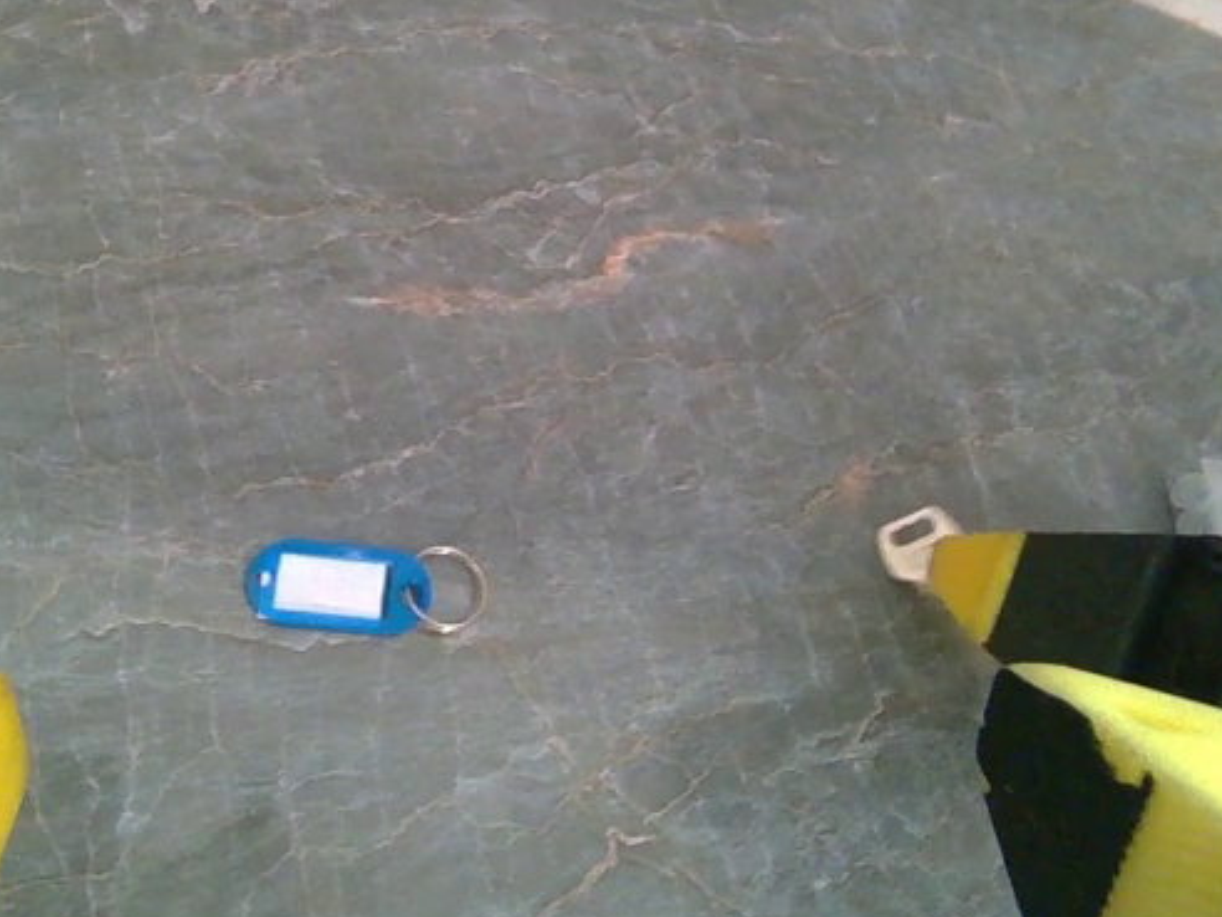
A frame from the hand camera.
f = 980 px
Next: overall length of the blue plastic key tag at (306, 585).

About 6.5 cm.

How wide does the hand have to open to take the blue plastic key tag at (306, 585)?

About 2.2 cm.

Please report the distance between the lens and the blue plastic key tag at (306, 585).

About 25.2 cm.

